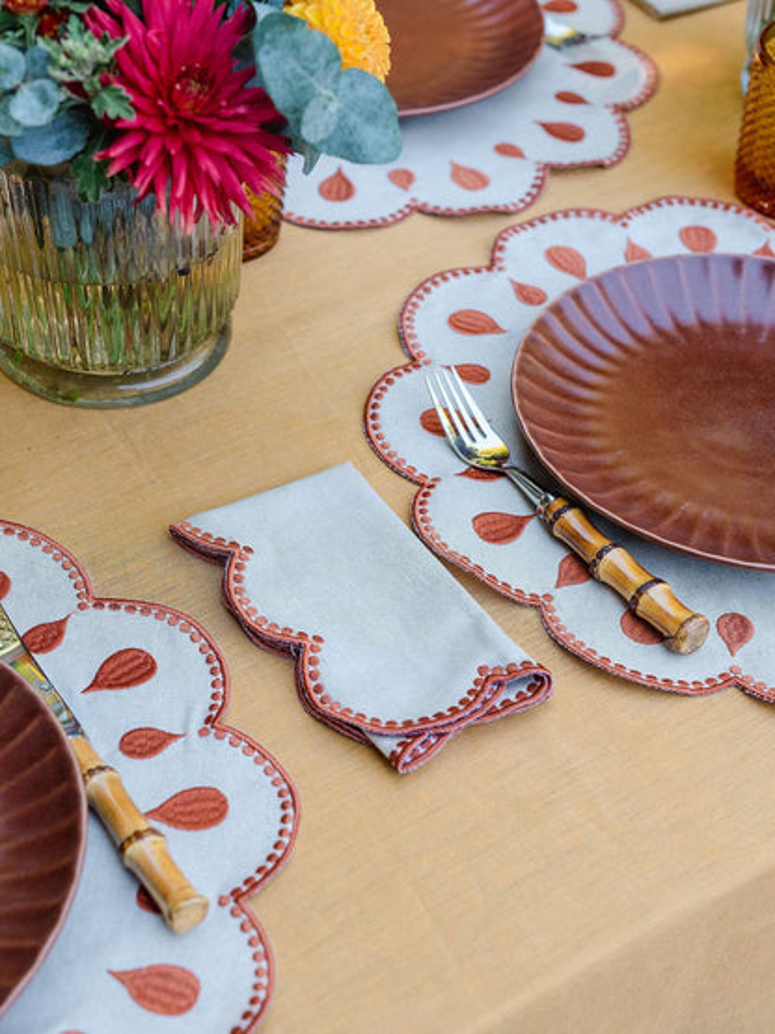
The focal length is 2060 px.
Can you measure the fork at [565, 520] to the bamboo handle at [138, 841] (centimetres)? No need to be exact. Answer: 29 cm
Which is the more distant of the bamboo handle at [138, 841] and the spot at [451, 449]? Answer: the spot at [451, 449]
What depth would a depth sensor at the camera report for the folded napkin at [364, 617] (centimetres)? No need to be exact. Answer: 102 cm
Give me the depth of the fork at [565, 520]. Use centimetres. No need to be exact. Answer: 106 cm
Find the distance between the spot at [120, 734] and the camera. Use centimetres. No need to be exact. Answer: 96 cm
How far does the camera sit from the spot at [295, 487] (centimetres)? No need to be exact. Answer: 108 cm
